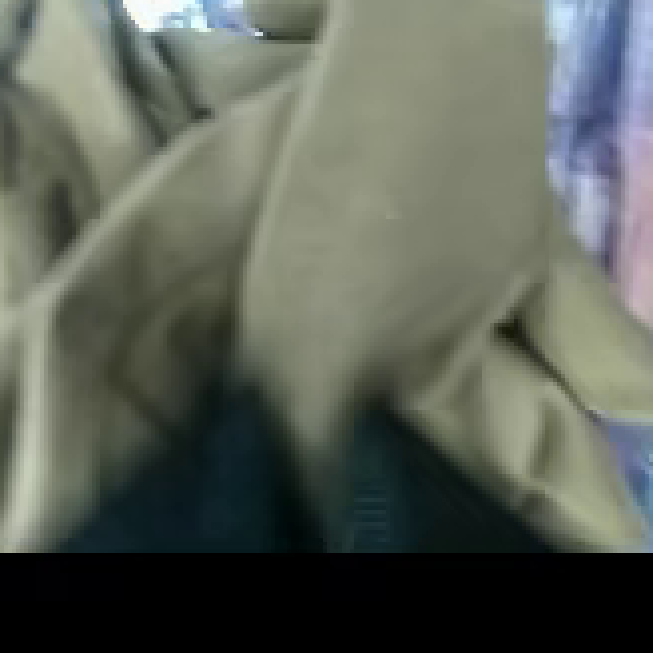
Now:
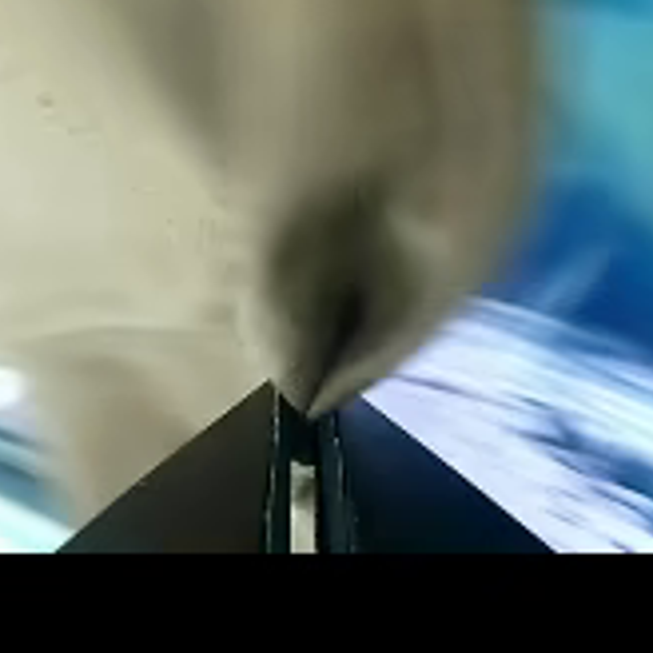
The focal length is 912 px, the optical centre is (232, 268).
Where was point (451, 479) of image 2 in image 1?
on the gripper
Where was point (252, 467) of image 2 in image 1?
on the gripper
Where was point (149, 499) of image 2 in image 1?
on the gripper
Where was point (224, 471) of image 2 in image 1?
on the gripper
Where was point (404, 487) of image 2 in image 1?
on the gripper
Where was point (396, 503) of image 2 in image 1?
on the gripper
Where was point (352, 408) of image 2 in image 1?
on the gripper
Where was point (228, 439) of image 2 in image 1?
on the gripper
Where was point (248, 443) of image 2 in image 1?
on the gripper
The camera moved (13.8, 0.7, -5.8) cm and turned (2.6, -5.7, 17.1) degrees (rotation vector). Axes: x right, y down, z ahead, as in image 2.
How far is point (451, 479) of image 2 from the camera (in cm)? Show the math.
In image 1: it moves with the camera, so can't triangulate
Depth ≈ 12.0 cm
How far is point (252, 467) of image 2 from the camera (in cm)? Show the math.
In image 1: it moves with the camera, so can't triangulate
Depth ≈ 12.3 cm
